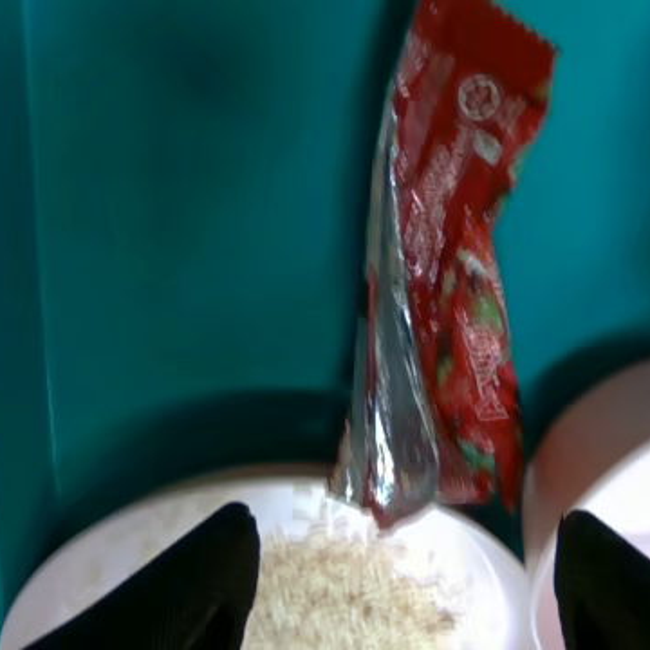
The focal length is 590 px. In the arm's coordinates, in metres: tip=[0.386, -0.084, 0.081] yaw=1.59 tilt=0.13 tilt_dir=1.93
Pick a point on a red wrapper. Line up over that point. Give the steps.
Red wrapper: at (445, 271)
Going straight down, the gripper lands at: (374, 328)
Gap right in the image ≈ 0.015 m
Gap up in the image ≈ 0.025 m
Image right, in the arm's axes = (cos(yaw), sin(yaw)) = (cos(1.59), sin(1.59)) = (-0.019, 1.000)
Image up, in the arm's axes = (-sin(yaw), cos(yaw)) = (-1.000, -0.019)
Move = gap right × image right + gap up × image up = 0.015 × (-0.019, 1.000) + 0.025 × (-1.000, -0.019) = (-0.025, 0.015) m
Goal = tip + move = (0.386, -0.084) + (-0.025, 0.015) = (0.361, -0.069) m
Distance to move = √((-0.025)² + 0.015²) = 0.029 m
Lined up before the move (within 0.02 m)? 0.029 ≥ 0.02, so no
